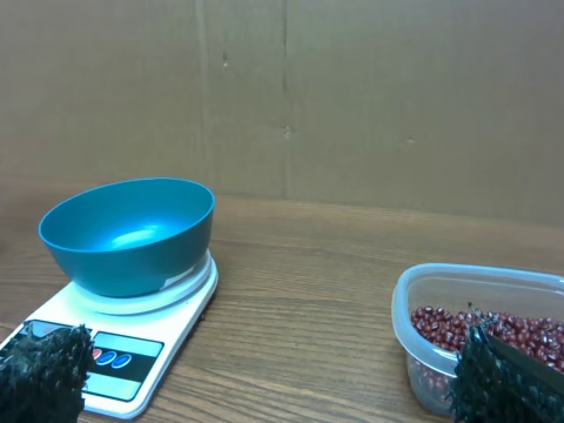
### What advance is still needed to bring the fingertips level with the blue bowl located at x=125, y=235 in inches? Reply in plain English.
The blue bowl: 12.7 in.

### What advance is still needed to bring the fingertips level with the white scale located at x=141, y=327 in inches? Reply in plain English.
The white scale: 7.6 in.

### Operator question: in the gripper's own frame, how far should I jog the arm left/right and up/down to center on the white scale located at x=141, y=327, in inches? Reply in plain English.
It's 4.9 in to the left and 6.5 in down.

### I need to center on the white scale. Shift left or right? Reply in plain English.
It's left for the white scale.

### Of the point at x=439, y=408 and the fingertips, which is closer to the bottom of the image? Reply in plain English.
The point at x=439, y=408 is nearer the bottom of the image than the fingertips.

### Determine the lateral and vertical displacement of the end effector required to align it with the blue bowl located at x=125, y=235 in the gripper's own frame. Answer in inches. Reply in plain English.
To line the gripper up with the blue bowl located at x=125, y=235 in its own frame, it should move 7.2 in to the left and 5.6 in down.

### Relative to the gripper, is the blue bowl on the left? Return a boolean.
true

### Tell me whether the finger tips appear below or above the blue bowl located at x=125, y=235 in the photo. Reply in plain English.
In the photo, the finger tips are below the blue bowl located at x=125, y=235.

